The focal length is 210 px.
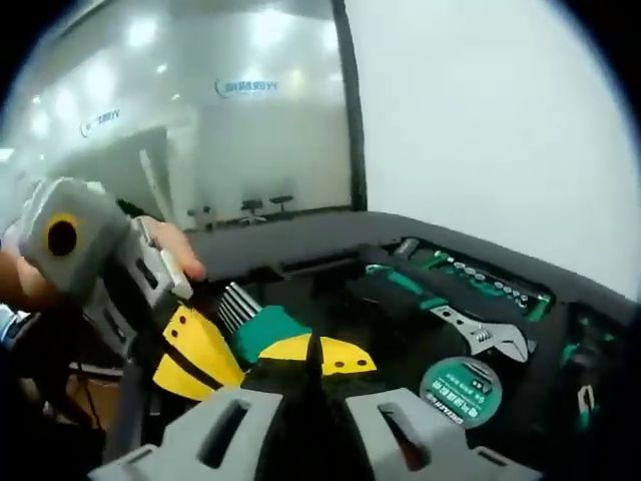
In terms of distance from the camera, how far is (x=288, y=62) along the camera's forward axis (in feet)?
2.098

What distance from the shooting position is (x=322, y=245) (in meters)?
0.360

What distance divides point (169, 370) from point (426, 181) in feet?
2.261

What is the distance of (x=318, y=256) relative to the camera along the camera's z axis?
0.293 m

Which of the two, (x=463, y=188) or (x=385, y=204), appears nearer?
(x=463, y=188)

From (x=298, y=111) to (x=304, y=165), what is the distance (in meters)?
0.227

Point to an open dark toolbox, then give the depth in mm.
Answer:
[300,235], 432 mm

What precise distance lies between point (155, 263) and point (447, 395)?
180 millimetres

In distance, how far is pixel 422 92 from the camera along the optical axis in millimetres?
478

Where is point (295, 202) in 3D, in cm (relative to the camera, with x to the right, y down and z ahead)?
(-8.8, -14.6, 83.7)

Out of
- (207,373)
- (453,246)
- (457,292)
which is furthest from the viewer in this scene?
(453,246)

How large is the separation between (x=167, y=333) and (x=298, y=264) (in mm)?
199

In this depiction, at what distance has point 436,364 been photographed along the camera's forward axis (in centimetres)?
10.0

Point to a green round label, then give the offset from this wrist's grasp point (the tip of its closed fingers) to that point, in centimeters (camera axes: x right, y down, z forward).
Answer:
[461,391], offset (6.8, 2.8, -5.4)

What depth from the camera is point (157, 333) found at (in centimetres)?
8.1

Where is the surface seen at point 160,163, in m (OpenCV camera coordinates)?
(-0.580, -0.279, 0.589)

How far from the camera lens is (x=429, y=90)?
1.483ft

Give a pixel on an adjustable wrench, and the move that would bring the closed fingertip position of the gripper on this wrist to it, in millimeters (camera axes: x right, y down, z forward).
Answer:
(479, 336), offset (108, 16, -17)

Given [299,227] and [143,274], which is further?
[299,227]

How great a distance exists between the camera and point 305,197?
84.6cm
